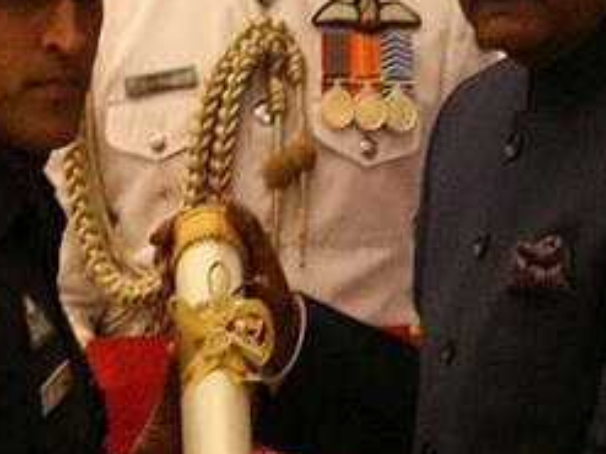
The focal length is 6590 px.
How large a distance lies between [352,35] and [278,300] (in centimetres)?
105

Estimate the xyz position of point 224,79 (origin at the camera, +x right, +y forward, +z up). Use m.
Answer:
(-0.09, 7.56, 0.17)

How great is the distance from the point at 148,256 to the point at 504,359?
55.1 inches

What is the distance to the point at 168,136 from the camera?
7.56 m

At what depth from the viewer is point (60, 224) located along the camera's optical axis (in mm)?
6182

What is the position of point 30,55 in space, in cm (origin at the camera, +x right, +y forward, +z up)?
(-24, 589, 15)

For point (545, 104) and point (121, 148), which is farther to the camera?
point (121, 148)

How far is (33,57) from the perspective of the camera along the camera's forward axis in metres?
5.89

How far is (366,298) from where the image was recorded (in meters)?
7.51

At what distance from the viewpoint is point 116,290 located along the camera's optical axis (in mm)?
7512

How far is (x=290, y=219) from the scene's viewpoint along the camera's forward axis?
7.56 metres

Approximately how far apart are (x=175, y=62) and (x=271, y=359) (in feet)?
3.59

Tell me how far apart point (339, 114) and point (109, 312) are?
0.36 meters

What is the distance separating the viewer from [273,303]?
660 cm

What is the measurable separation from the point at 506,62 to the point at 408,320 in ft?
3.23

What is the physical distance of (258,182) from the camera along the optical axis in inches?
299

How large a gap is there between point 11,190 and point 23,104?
8cm

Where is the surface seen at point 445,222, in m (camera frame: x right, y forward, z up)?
(0.14, 6.62, 0.00)

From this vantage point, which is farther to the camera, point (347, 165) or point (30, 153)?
point (347, 165)

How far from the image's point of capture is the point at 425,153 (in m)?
7.34

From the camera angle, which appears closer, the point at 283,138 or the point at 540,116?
the point at 540,116
